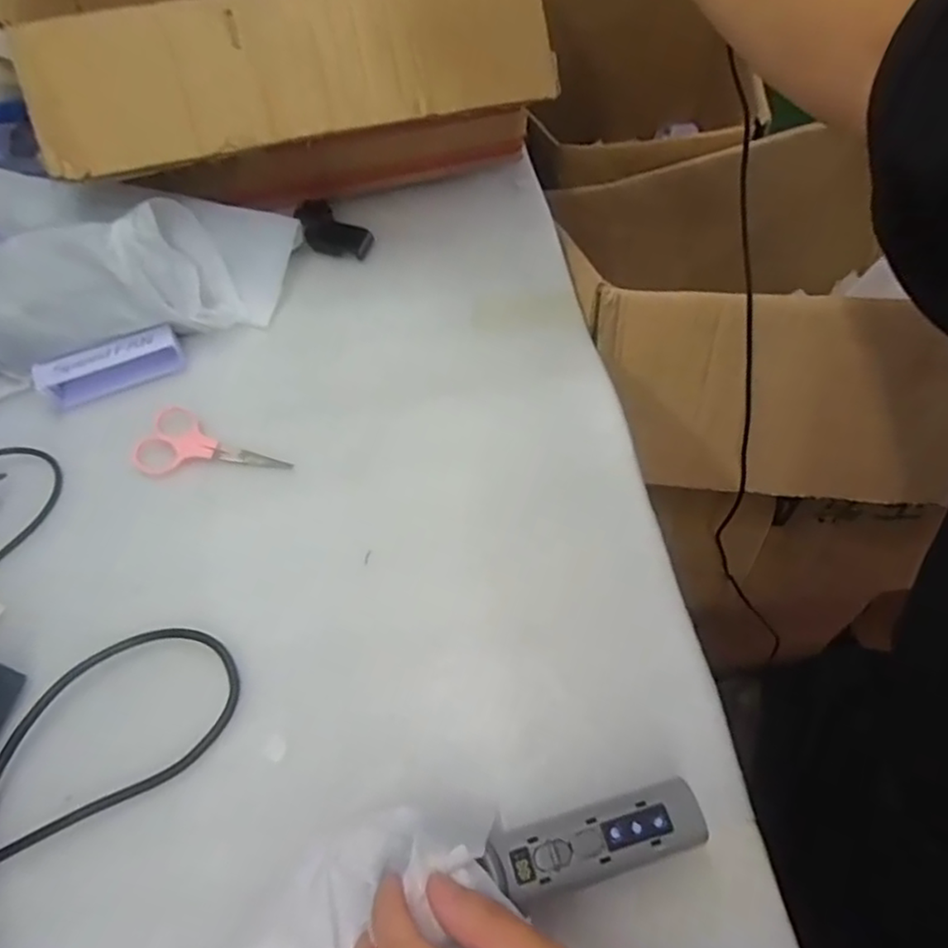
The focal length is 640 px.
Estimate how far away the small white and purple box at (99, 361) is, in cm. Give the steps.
Endpoints: (39, 390), (181, 345)
True span ≈ 11.1 cm
Span in the image = √((181 − 39)² + (390 − 345)²) = 149 px
Distance = focal length × true span / span in the image = 640 × 11.1 / 149 = 47.7 cm
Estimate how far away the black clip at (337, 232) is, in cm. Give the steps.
Endpoints: (295, 209), (366, 257)
True span ≈ 7.4 cm
Span in the image = √((366 − 295)² + (257 − 209)²) = 86 px
Distance = focal length × true span / span in the image = 640 × 7.4 / 86 = 55.1 cm
